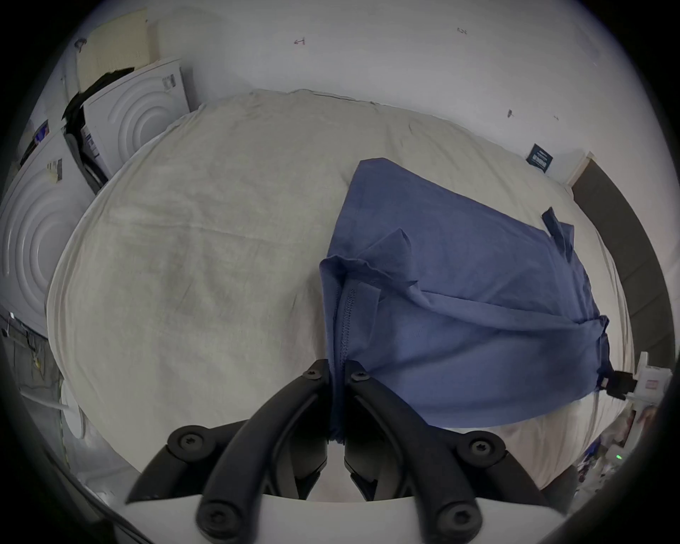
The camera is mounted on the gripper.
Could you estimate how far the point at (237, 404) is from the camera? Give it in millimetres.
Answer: 132 millimetres
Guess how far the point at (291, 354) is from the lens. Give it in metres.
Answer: 0.159 metres
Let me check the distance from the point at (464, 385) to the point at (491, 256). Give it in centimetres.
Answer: 18.0 centimetres
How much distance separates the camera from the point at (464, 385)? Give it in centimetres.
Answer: 15.5 centimetres
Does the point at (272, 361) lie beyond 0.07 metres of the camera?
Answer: yes
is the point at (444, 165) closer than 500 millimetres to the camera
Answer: yes
